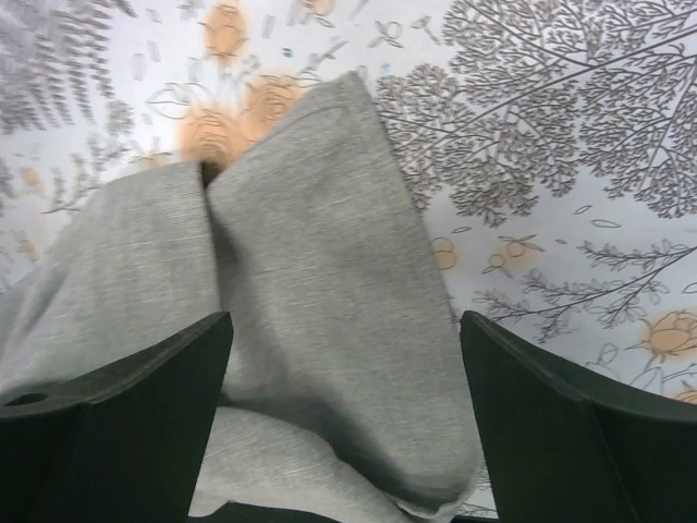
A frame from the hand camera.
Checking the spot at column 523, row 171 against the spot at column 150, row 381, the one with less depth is the spot at column 150, row 381.
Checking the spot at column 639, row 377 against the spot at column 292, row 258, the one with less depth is the spot at column 639, row 377.
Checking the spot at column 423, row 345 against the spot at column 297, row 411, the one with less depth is the spot at column 423, row 345.
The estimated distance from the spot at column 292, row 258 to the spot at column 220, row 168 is 5.8 cm.
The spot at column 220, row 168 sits 21.4 cm from the camera.
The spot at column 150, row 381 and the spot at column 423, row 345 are 14.5 cm apart.
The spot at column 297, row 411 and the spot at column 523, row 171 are 19.0 cm apart.
